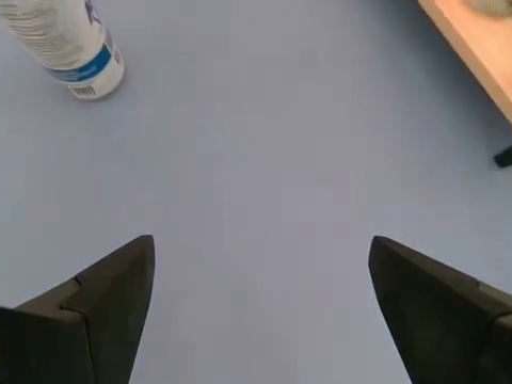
The white canned beverage at pixel (58, 27), left of the hand or right of it?
Answer: left
Camera distance of the white canned beverage at pixel (58, 27)?
Answer: around 20.5 cm
